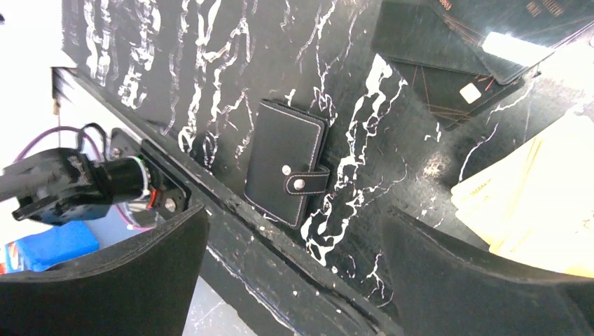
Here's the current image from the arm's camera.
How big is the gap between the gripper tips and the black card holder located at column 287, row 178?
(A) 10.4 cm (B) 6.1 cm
A
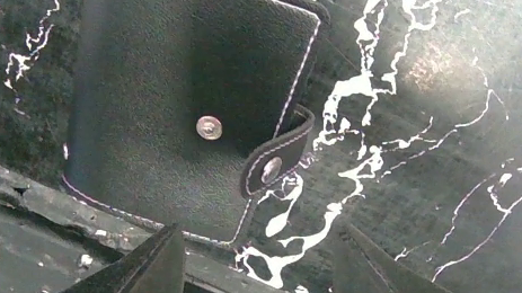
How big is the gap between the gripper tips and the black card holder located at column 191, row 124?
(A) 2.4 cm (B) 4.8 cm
B
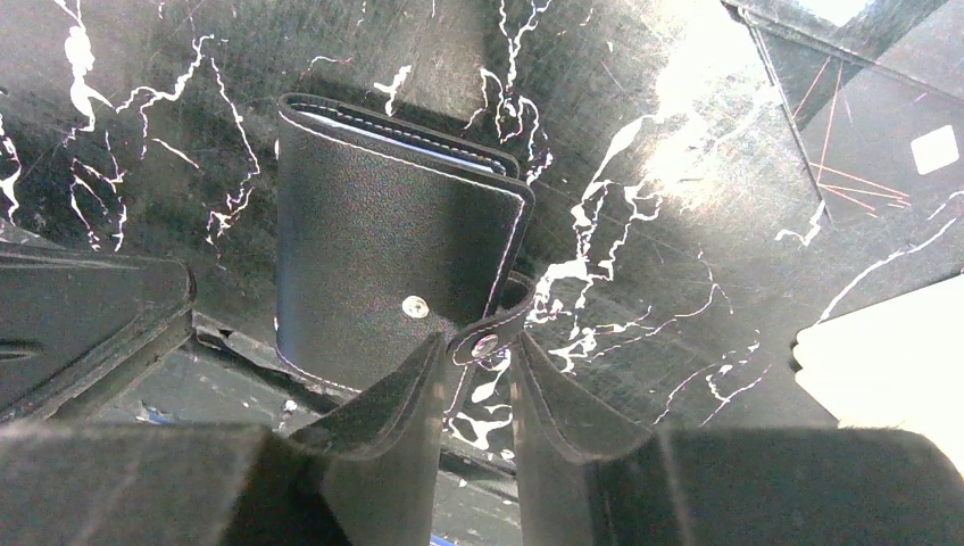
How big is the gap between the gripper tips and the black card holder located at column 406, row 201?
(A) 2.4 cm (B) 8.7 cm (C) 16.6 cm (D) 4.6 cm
D
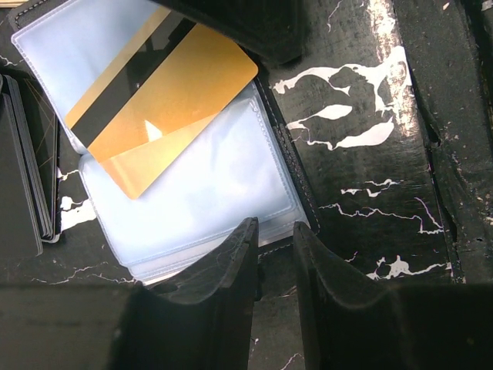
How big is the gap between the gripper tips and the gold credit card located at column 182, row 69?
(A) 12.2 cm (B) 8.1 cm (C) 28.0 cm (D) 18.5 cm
B
